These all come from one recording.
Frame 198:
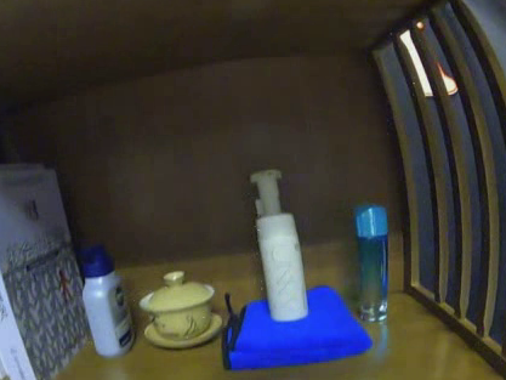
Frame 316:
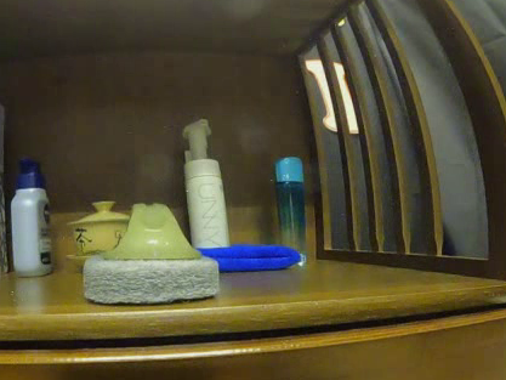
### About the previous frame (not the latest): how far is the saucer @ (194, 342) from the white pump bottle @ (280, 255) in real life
137 mm

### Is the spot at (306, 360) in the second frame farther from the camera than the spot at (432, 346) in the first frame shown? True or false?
False

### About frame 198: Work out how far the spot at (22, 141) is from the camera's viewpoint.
482 mm

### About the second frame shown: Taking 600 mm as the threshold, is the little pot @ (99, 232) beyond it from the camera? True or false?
False

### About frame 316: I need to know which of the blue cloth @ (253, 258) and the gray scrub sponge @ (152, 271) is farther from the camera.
The blue cloth

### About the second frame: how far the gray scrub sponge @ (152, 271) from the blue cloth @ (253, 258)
195 mm

